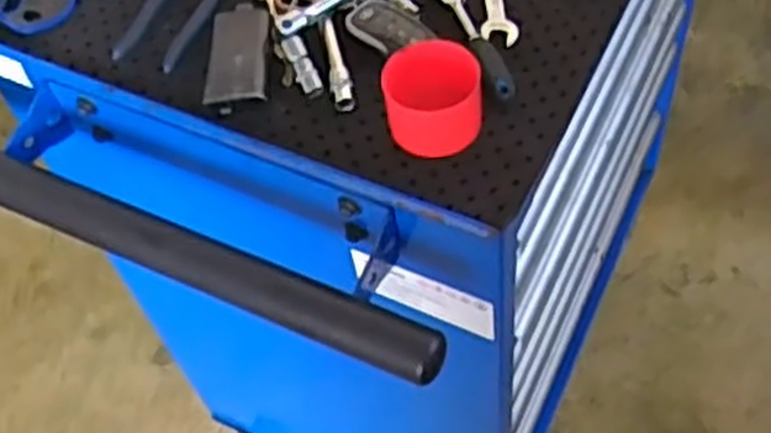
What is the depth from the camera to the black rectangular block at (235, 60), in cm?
70.0
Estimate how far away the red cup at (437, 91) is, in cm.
64.9
